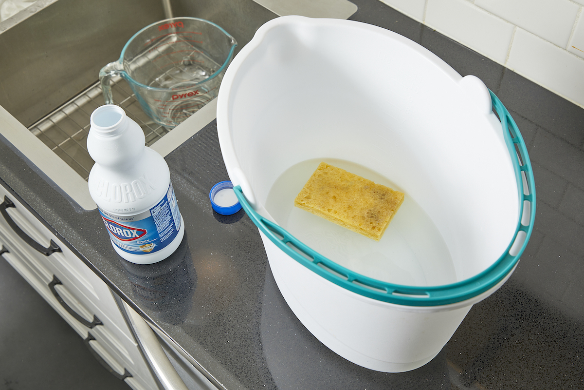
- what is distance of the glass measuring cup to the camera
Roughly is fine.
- 1.13 m
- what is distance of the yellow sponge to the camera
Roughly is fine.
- 0.82 m
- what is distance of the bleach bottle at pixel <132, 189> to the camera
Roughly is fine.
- 0.71 m
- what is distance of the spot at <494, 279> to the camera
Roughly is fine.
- 0.60 m
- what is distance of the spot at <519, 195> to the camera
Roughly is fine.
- 0.65 m
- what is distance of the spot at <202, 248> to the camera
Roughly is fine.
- 0.82 m
